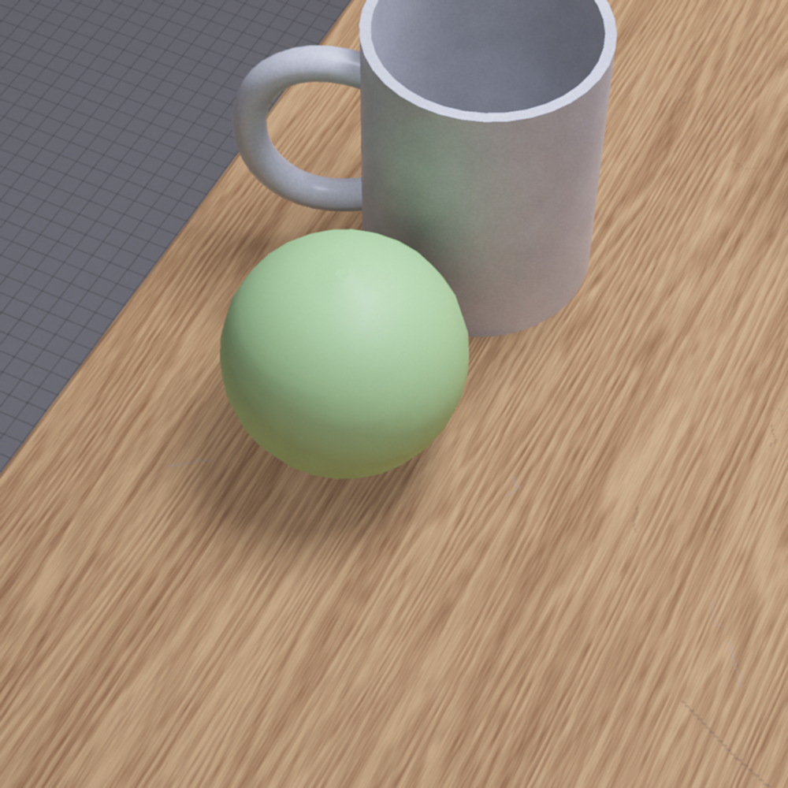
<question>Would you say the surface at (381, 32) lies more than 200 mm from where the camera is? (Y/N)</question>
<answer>Y</answer>
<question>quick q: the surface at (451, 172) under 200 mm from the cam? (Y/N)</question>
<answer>N</answer>
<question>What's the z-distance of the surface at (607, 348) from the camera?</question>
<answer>596 mm</answer>
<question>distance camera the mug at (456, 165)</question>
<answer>541 mm</answer>
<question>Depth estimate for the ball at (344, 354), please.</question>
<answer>518 mm</answer>
